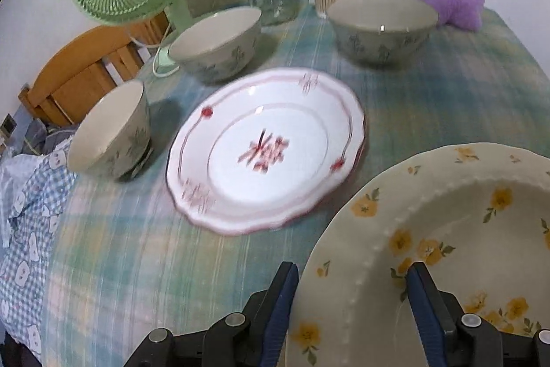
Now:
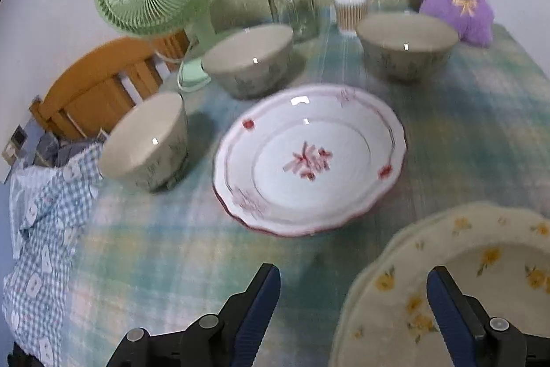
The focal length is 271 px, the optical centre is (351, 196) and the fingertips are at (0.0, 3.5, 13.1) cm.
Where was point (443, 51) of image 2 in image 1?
[419, 33]
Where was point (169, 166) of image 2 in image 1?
[130, 157]
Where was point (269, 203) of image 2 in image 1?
[218, 196]
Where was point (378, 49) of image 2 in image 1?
[348, 31]
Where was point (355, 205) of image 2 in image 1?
[300, 201]
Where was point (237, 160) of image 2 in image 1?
[192, 150]
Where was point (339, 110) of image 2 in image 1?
[300, 96]
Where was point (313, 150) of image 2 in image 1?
[270, 140]
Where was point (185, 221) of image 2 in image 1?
[144, 213]
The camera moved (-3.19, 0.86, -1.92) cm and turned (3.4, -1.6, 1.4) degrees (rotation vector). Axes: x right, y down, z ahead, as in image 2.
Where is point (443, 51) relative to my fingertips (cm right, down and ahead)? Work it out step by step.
In image 1: (419, 33)
Lens distortion: too large to triangulate
Estimated depth ≈ 25.0 cm
Right of the camera ≈ 9.9 cm
Down from the camera ≈ -15.6 cm
From the fingertips = (right, down, depth) - fingertips = (9.9, -15.6, 25.0) - (0.0, 3.5, 13.1) = (9.9, -19.1, 11.9) cm
Between the fingers? no
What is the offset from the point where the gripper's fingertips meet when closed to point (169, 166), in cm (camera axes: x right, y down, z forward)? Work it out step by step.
In image 1: (130, 157)
Lens distortion: too large to triangulate
Estimated depth ≈ 22.8 cm
Right of the camera ≈ -18.4 cm
Down from the camera ≈ -3.0 cm
From the fingertips = (right, down, depth) - fingertips = (-18.4, -3.0, 22.8) - (0.0, 3.5, 13.1) = (-18.4, -6.5, 9.7) cm
Between the fingers? no
